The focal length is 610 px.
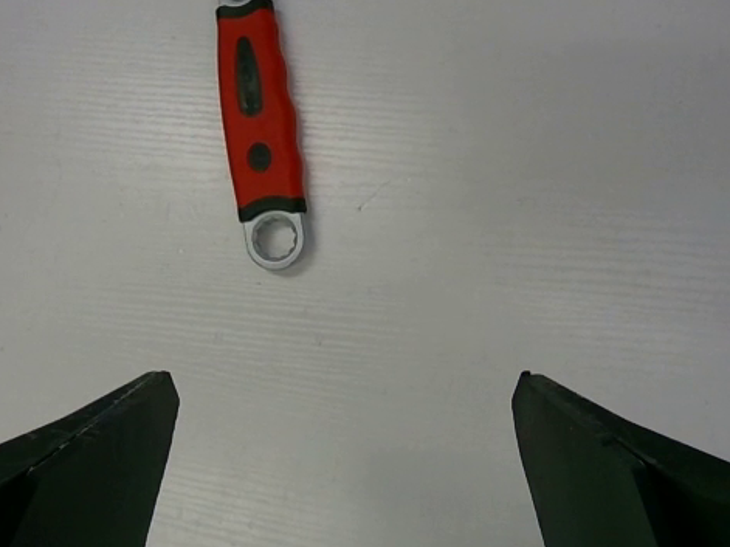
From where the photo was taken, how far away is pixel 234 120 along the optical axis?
0.973 ft

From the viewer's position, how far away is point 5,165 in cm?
33.1

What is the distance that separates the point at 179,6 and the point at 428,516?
28.6cm

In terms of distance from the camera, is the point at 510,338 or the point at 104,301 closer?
the point at 510,338

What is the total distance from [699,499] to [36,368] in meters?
0.334

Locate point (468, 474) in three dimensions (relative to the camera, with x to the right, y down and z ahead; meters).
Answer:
(0.049, 0.095, 0.284)

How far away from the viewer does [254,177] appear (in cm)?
29.4

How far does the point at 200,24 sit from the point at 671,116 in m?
0.232

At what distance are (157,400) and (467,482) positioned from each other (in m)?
0.191

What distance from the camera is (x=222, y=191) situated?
1.018ft

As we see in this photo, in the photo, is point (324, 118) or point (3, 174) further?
point (3, 174)

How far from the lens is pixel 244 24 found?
0.299m

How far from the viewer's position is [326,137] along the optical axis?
0.303 m

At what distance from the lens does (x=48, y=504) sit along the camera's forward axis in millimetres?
84

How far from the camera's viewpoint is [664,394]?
27.3 centimetres

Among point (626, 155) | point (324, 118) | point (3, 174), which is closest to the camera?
point (626, 155)

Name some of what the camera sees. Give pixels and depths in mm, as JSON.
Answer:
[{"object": "red-handled wrench", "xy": [261, 109], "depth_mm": 294}]

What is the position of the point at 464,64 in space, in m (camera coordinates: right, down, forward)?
(0.046, -0.098, 0.294)
